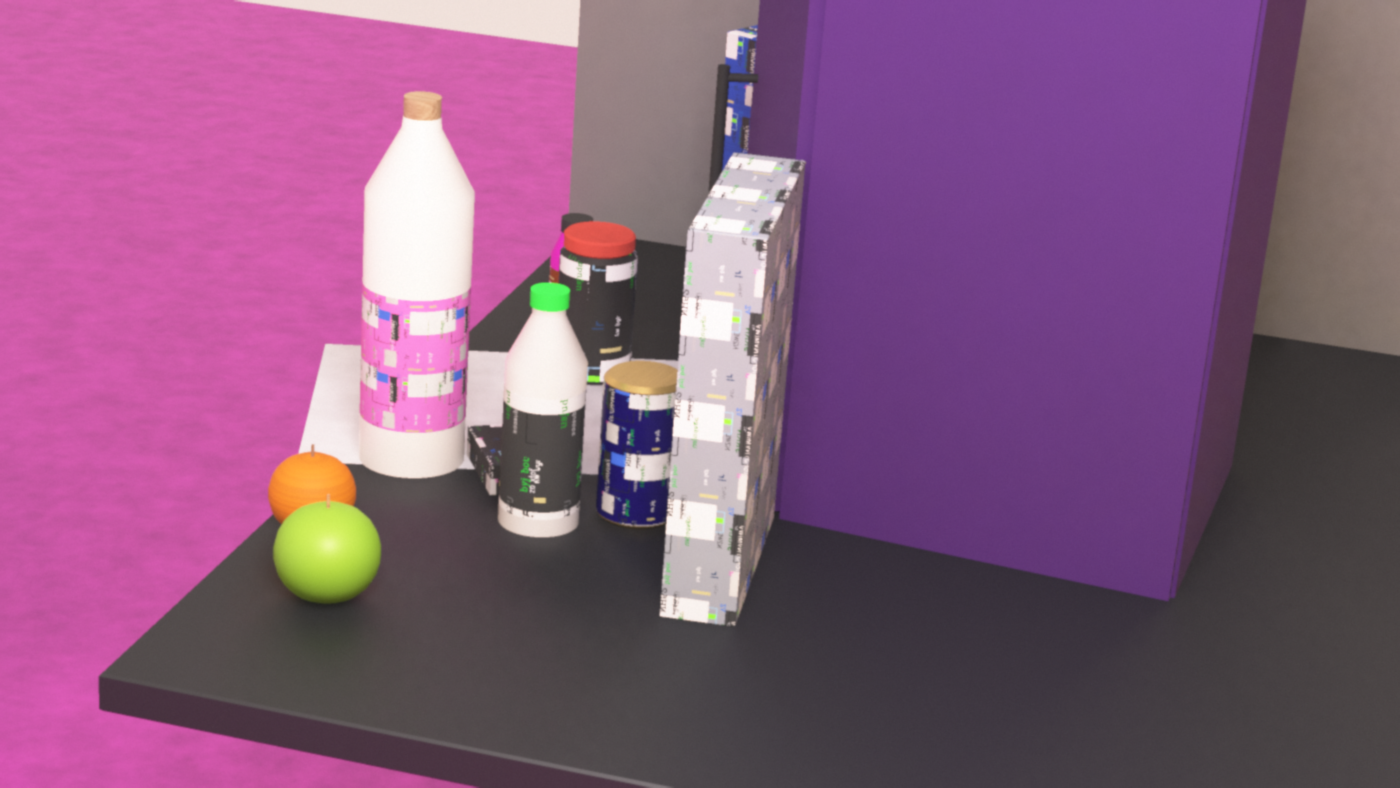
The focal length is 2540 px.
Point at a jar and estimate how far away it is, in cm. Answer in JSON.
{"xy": [600, 292], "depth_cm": 226.8}
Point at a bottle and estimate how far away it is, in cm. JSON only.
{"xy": [543, 421], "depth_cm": 196.3}
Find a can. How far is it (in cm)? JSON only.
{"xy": [636, 444], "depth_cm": 199.4}
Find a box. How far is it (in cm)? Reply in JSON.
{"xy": [731, 386], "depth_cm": 181.0}
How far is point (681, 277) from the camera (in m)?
2.603
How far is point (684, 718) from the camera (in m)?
1.745
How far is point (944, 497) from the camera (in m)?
2.007
